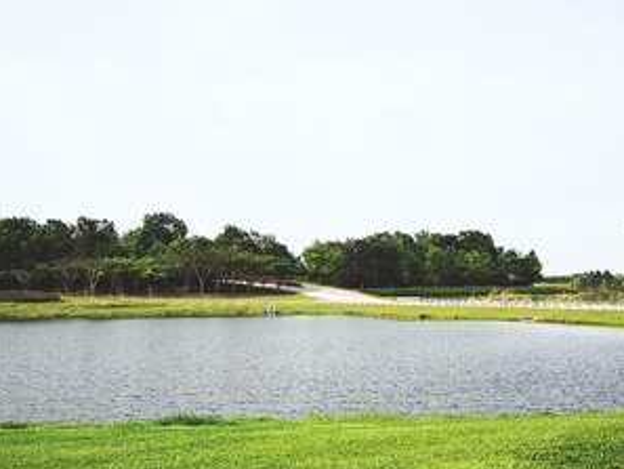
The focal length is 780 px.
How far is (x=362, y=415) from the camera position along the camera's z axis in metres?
24.3

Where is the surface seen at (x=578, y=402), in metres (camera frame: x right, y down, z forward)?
(10.00, 6.38, 29.64)

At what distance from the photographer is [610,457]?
1338 cm

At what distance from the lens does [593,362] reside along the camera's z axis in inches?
1713

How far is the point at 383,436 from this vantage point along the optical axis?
16.5m

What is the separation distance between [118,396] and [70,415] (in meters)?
4.27

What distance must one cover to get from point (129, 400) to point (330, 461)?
19436 millimetres

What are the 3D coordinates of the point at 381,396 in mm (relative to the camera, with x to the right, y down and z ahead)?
(2729, 6500, 31081)

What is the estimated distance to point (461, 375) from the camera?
37.6 metres

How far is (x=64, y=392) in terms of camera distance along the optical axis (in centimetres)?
3367

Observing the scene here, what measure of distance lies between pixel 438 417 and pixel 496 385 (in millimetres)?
12227

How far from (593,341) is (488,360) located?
1710 cm

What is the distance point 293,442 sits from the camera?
1574 cm

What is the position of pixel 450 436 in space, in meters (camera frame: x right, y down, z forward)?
(2.85, 4.20, 16.19)

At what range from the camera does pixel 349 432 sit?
17452mm

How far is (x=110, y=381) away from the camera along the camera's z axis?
3703cm
